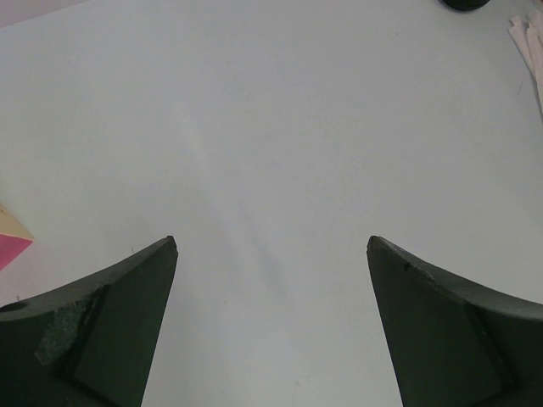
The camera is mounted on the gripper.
How far from the camera would you say the point at x=65, y=189 is?
=> 415 mm.
How much deeper does the point at x=441, y=25 sit in the image than the point at x=383, y=310?
=> 386 mm.
Estimate how far from the lens the point at x=316, y=71 is.
=> 479 mm.
Please estimate how far the point at x=65, y=189 lies from the point at x=0, y=299.
=> 144 mm.
Between the point at x=470, y=127 and the point at x=383, y=310, how far is it?
=> 449 mm.
Out of the point at x=518, y=124 and the point at x=0, y=299, which is closer in?
=> The point at x=0, y=299.
How far is the point at x=470, y=127 from me, looking through this camera?
=> 474 mm.
how far is it the point at x=316, y=71 to the point at x=441, y=25
=> 223 mm.
